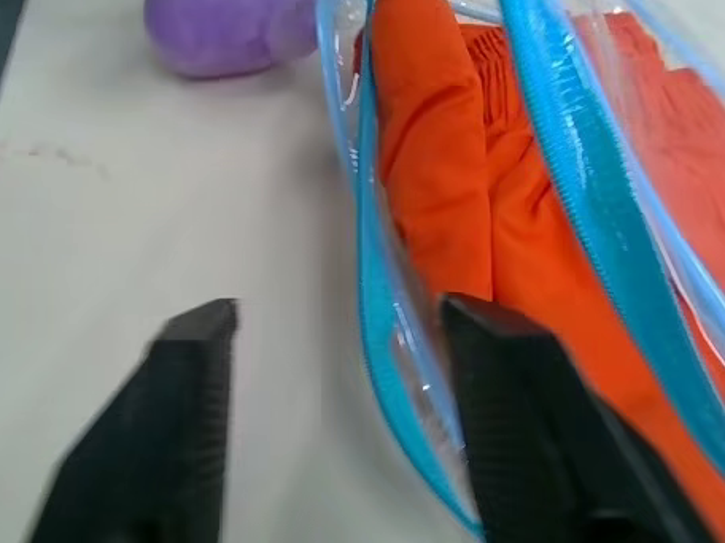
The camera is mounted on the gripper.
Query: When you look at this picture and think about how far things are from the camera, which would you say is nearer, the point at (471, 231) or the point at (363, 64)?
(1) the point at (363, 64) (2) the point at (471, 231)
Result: (2) the point at (471, 231)
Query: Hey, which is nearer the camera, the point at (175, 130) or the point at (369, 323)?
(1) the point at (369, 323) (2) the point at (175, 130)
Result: (1) the point at (369, 323)
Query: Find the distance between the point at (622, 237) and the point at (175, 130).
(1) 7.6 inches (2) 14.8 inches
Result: (1) 7.6 inches
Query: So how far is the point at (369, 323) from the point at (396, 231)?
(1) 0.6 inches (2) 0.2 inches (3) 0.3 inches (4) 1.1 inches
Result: (4) 1.1 inches
